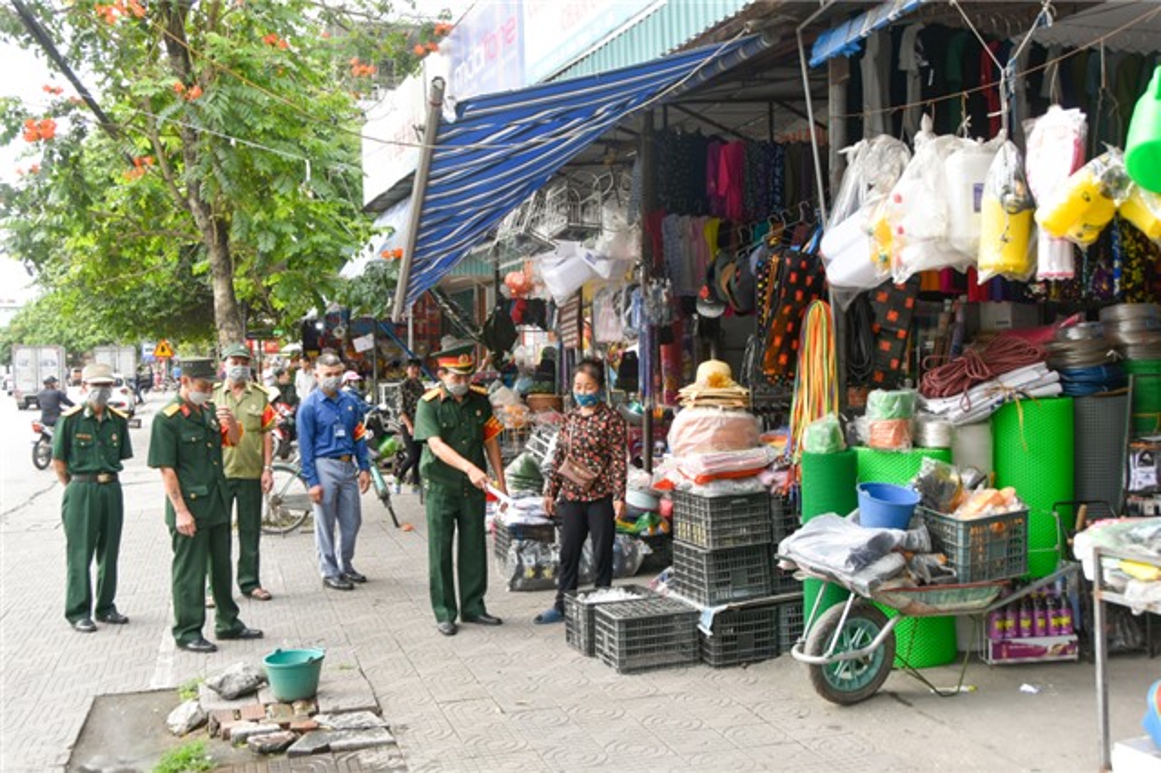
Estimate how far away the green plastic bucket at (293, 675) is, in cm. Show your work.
Edges: (262, 666), (322, 666)
Real size ~ 32.5 cm
Size in the image = 322 - 262 = 60 px
Focal length ~ 1080 px
Depth = focal length * real size / size in the image = 1080 * 32.5 / 60 = 585.0 cm
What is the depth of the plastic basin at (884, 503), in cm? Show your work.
Edges: (857, 502), (919, 502)
Real size ~ 31.2 cm
Size in the image = 919 - 857 = 62 px
Depth = focal length * real size / size in the image = 1080 * 31.2 / 62 = 543.5 cm
